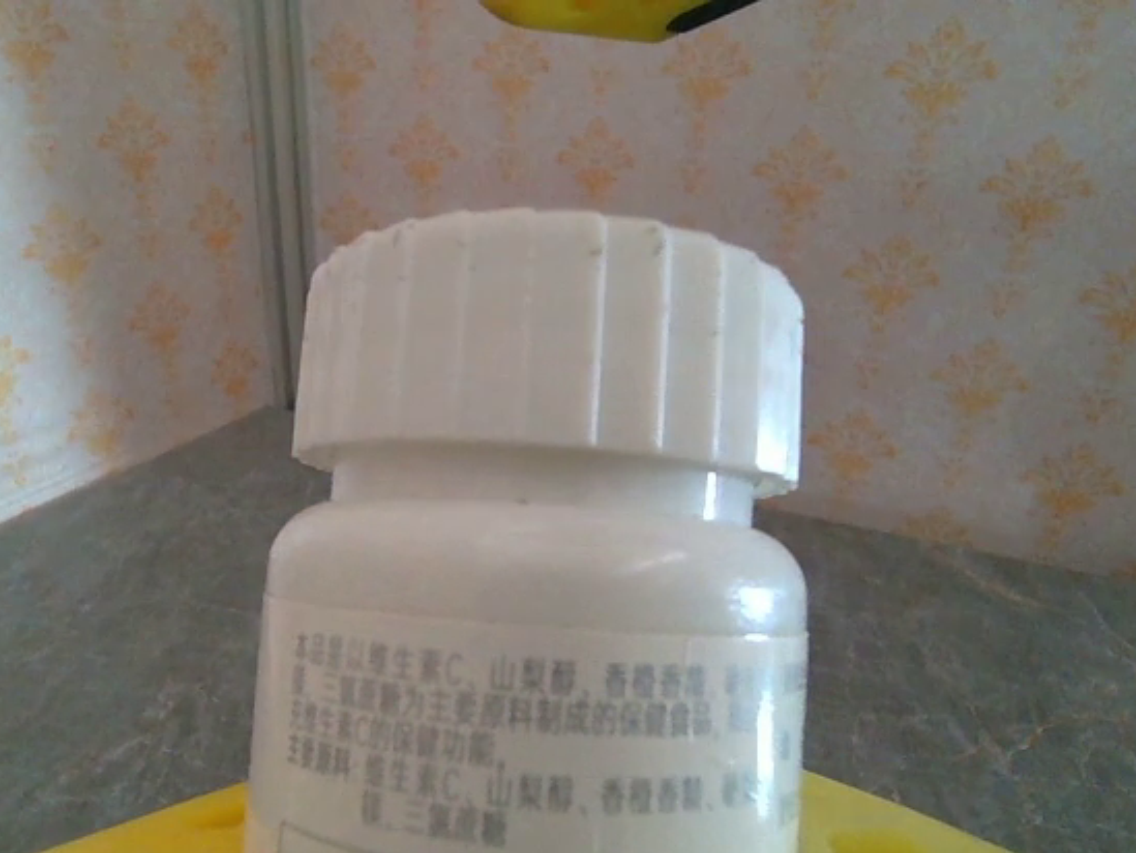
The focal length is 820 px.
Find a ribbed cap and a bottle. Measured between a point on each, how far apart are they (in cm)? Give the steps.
Ribbed cap: at (561, 330), depth ≈ 5.1 cm
Bottle: at (534, 630), depth ≈ 4.9 cm
Gap across the image ≈ 1.8 cm
Depth gap = 5.1 - 4.9 = 0.2 cm
Total distance = sqrt(gap across the image^2 + depth gap^2) = sqrt(1.8^2 + 0.2^2) = 1.8 cm
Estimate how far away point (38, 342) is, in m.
0.53
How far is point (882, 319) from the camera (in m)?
0.56
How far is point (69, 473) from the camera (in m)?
0.57
